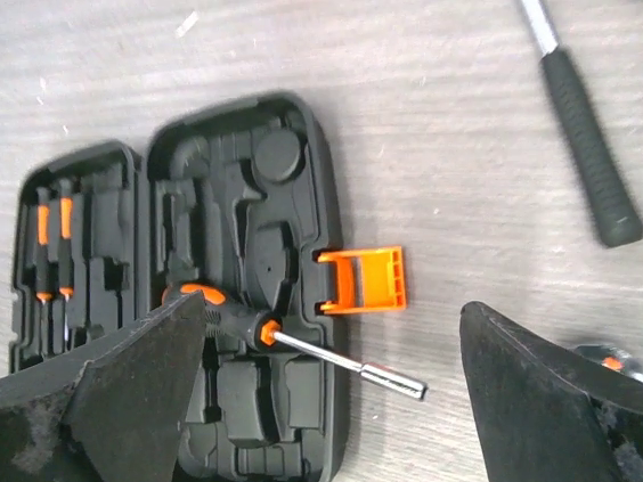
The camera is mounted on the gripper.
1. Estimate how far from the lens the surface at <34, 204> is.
~432 mm
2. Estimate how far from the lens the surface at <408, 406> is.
~279 mm
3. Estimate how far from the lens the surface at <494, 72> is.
~282 mm
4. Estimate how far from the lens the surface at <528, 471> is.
~93 mm
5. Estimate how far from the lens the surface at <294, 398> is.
~283 mm
